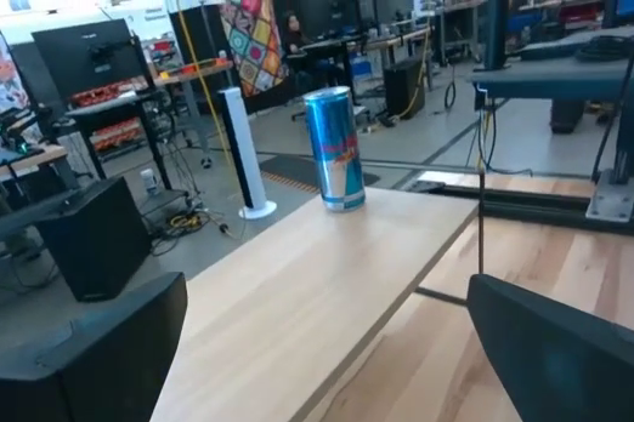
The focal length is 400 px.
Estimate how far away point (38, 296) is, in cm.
249.0
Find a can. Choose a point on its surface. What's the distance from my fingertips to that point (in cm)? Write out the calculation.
Where the fingertips would meet: at (329, 291), depth ≈ 11.0 cm
Can: at (328, 102), depth ≈ 41.4 cm
Ahead = object depth − fingertip depth = 41.4 − 11.0 = 30.4 cm
Right of the fingertips ≈ 2.8 cm
Down from the fingertips ≈ -14.5 cm
Total distance = √(ahead² + right² + down²) = √(30.4² + 2.8² + (-14.5)²) = 33.8 cm
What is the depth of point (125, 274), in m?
2.444
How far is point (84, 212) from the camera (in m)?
2.149
